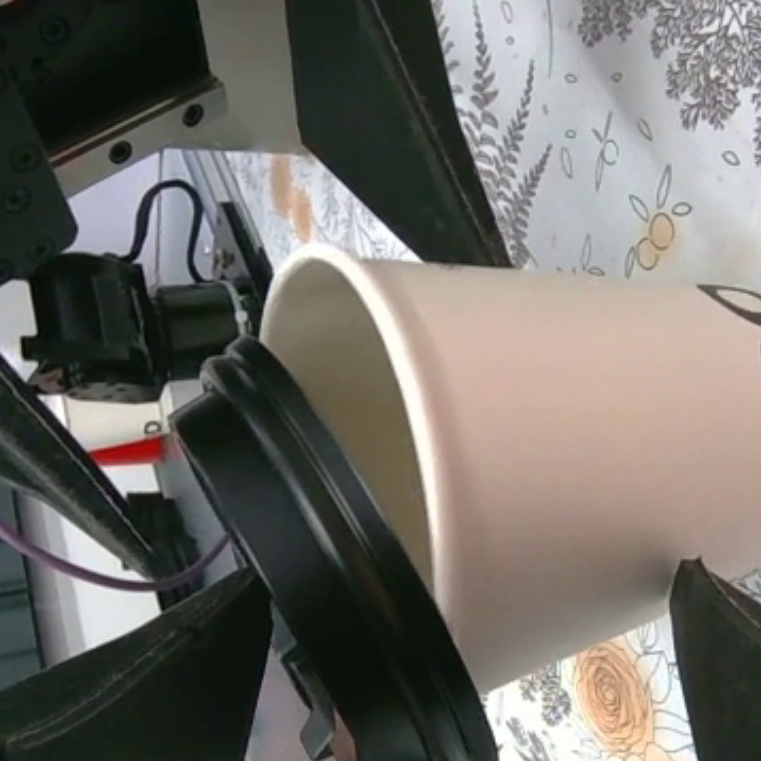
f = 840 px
Does the cup at (560, 436) lie left or right of the jaws? Tell me briefly.
Right!
How far away does the cup at (560, 436) sit from the point where this was shot in centimeters? Tell me briefly.
Maybe 12.5 cm.
